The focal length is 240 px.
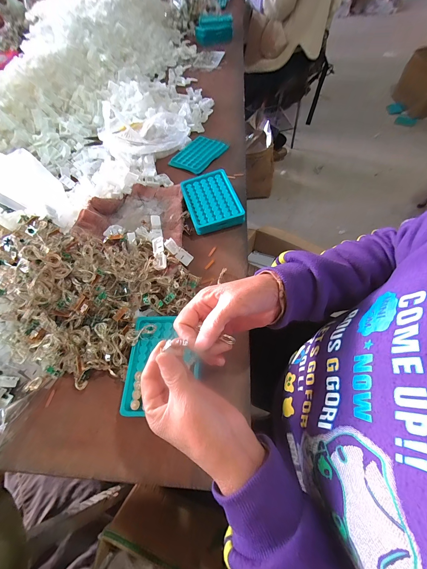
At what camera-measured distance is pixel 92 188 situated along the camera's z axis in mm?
504

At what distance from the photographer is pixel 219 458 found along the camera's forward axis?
0.634ft

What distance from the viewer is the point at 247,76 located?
139.1cm

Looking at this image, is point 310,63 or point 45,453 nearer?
point 45,453

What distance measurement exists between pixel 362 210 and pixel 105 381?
1.66 m

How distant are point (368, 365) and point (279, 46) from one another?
157.7 cm

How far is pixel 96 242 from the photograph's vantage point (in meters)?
0.39

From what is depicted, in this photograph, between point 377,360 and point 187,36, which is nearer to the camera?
point 377,360

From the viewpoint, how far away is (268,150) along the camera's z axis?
125.0cm

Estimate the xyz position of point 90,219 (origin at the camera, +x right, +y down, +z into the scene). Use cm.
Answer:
(-21.2, -11.0, 41.7)

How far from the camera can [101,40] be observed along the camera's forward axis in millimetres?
778

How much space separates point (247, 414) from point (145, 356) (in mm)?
155

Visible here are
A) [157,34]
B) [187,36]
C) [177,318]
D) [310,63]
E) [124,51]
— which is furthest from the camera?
[310,63]

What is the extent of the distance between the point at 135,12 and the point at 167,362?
132.2cm

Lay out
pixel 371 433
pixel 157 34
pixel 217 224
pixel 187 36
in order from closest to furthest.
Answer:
pixel 371 433 → pixel 217 224 → pixel 157 34 → pixel 187 36

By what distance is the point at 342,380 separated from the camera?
23.0cm

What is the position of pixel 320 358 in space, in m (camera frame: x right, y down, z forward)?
(0.119, 0.083, 0.272)

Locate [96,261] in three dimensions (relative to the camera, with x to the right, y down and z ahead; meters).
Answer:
(-0.178, -0.034, 0.367)

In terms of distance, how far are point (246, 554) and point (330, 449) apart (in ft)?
0.35

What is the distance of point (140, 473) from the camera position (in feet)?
0.94

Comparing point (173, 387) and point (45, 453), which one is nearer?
point (173, 387)

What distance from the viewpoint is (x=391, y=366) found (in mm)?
187

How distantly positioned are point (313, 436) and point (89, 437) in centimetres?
27.1
